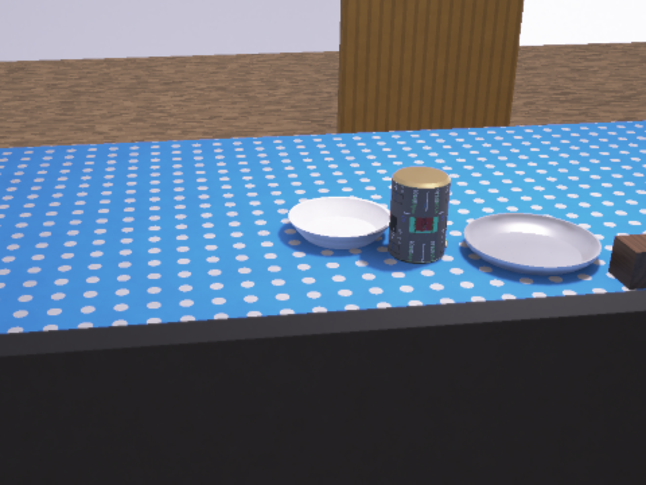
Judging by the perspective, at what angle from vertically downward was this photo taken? Roughly 66°
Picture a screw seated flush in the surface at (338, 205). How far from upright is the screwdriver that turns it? Roughly 53°
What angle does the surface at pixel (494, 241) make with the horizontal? Roughly 1°
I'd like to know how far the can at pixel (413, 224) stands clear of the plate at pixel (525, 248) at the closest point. Roughly 0.03 metres
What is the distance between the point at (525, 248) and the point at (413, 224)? Roughly 0.17 metres
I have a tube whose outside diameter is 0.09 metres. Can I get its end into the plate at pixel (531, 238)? Yes
